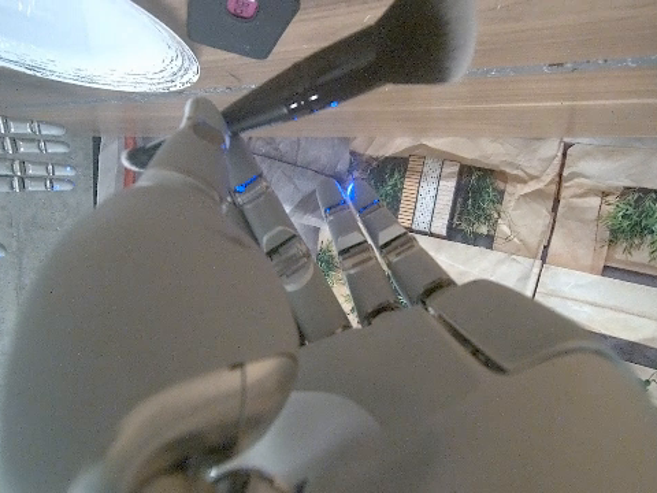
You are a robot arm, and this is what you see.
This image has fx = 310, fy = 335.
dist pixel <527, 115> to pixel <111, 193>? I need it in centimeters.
97.5 centimeters
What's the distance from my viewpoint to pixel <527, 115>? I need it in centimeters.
38.4 centimeters
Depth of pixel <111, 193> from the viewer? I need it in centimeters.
85.7 centimeters
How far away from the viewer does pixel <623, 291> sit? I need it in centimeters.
45.4 centimeters
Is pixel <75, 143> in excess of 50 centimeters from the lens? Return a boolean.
true
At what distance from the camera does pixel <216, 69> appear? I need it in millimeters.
323 millimeters
